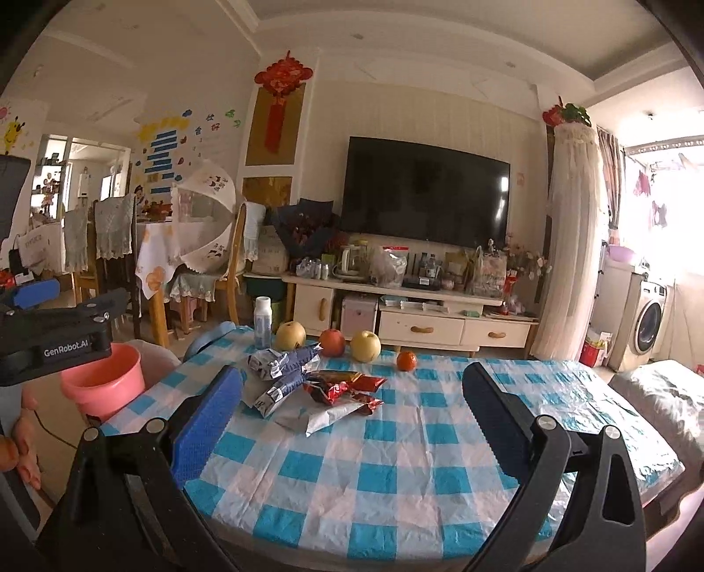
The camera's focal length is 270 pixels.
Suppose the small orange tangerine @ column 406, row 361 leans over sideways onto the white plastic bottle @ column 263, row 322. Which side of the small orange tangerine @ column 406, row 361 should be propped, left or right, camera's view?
left
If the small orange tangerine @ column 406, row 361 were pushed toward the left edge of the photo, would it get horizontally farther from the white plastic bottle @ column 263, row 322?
no
